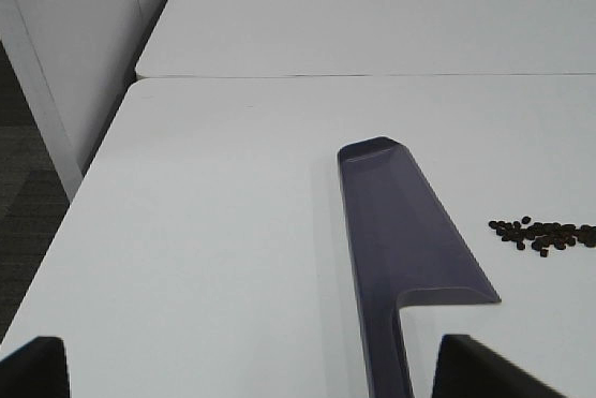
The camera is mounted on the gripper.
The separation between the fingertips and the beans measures 43.1 centimeters.
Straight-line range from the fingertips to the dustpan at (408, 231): 38.6 centimeters.
